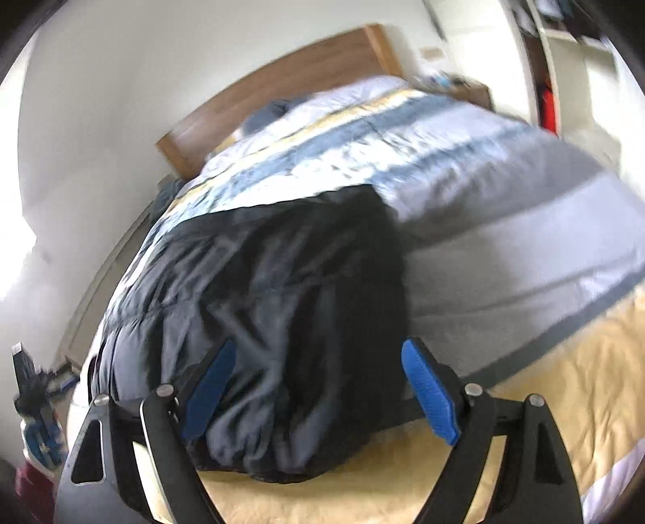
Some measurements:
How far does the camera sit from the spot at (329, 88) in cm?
132.4 centimeters
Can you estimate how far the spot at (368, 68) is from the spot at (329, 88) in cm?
31.1 centimeters
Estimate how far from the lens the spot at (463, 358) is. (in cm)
20.8 centimeters
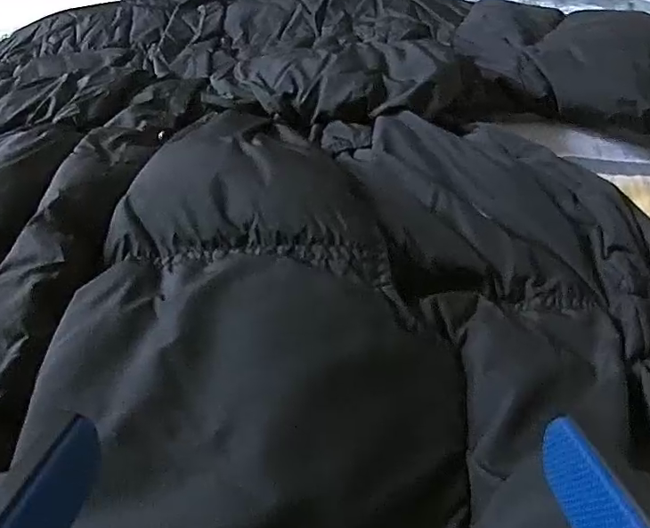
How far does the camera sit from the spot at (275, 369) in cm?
18.1 centimeters
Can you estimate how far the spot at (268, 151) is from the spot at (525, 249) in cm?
13.8 centimeters
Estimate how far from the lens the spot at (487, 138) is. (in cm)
32.1 centimeters
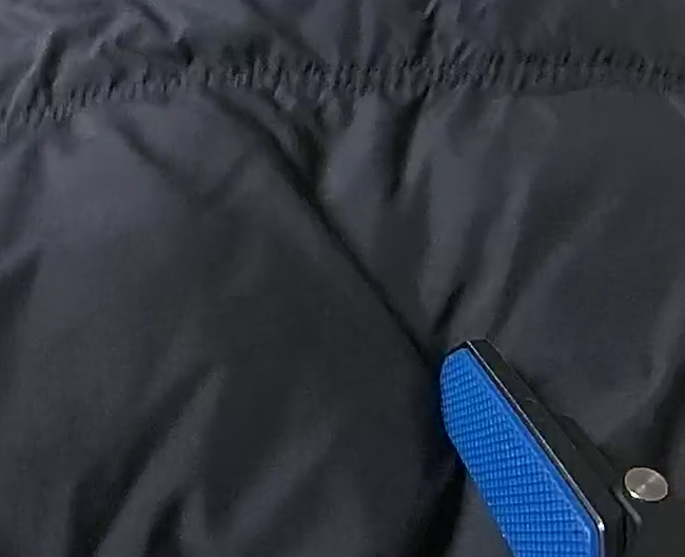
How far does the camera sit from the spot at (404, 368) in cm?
12.5 centimeters
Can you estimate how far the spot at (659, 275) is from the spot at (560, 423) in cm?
6.2 centimeters
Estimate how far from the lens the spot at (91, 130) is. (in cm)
13.8 centimeters
